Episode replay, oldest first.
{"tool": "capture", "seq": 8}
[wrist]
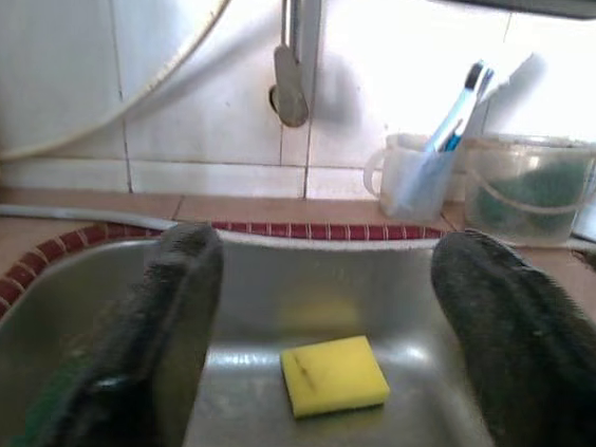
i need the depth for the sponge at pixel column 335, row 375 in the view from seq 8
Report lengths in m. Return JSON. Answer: {"estimate_m": 0.419}
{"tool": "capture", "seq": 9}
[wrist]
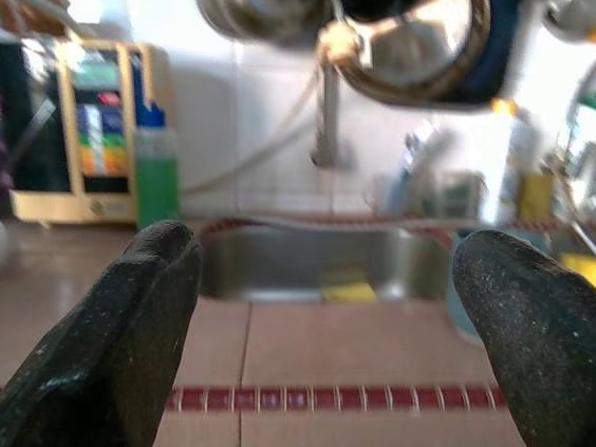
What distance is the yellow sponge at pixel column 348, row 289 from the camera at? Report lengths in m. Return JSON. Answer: {"estimate_m": 0.805}
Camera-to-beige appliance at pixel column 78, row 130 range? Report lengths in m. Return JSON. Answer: {"estimate_m": 0.625}
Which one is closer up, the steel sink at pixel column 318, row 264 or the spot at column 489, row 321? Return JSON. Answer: {"estimate": "spot at column 489, row 321"}
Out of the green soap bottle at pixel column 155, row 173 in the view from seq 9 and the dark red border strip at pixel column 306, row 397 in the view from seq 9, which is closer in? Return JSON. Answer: {"estimate": "dark red border strip"}
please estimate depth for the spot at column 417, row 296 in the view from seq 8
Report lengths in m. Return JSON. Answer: {"estimate_m": 0.435}
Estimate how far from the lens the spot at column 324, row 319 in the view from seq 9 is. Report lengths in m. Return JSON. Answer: {"estimate_m": 0.427}
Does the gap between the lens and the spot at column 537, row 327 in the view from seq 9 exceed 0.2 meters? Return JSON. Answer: {"estimate": false}
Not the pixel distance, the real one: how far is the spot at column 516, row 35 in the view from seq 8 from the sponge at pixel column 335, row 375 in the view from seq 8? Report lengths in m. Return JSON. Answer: {"estimate_m": 0.379}
